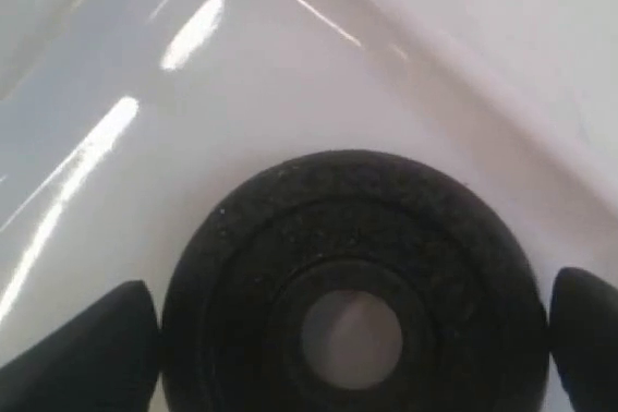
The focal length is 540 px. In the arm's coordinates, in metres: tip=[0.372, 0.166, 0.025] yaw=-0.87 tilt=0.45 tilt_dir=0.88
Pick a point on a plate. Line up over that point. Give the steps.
Plate: at (458, 313)
Going straight down, the gripper lands at: (348, 334)
Offset right in the picture ≈ 0.025 m
Offset up in the picture ≈ 0.008 m
Picture right, in the arm's axes = (cos(yaw), sin(yaw)) = (cos(-0.87), sin(-0.87)) = (0.645, -0.764)
Picture up, in the arm's axes = (-sin(yaw), cos(yaw)) = (0.764, 0.645)
Move = offset right * picture right + offset up * picture up = 0.025 * (0.645, -0.764) + 0.008 * (0.764, 0.645) = (0.022, -0.014) m
Target = tip + move = (0.372, 0.166) + (0.022, -0.014) = (0.394, 0.152) m
Distance to move = sqrt(0.022^2 + (-0.014)^2) = 0.026 m
Lined up before moving (within 0.02 m)? 0.026 >= 0.02, so no
